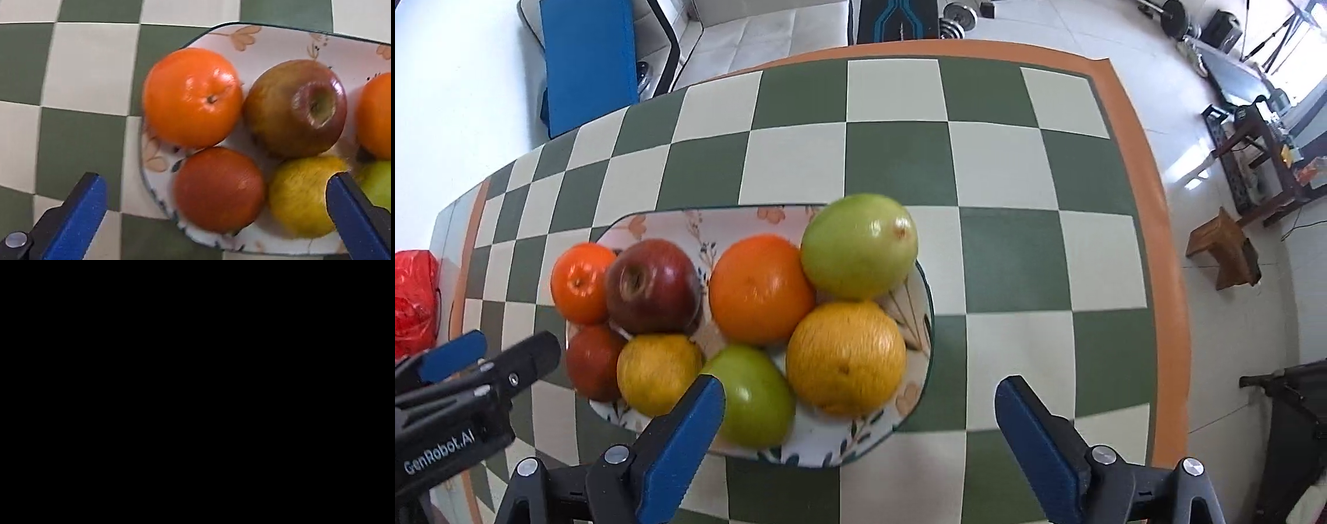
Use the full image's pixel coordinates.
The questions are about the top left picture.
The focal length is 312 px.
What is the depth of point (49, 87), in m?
0.236
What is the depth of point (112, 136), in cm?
22.9
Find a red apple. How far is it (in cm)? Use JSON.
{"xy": [296, 108], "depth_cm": 16.7}
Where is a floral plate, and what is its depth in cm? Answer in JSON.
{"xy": [243, 42], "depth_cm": 22.1}
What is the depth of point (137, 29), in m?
0.244
